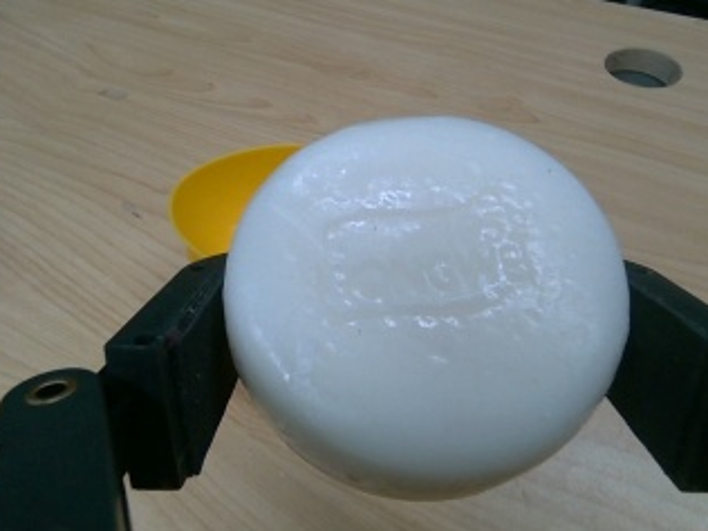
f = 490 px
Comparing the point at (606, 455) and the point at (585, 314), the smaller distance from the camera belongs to the point at (585, 314).
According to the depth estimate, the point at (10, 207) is 287 millimetres from the camera.
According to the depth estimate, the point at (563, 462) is 178 millimetres from the camera.
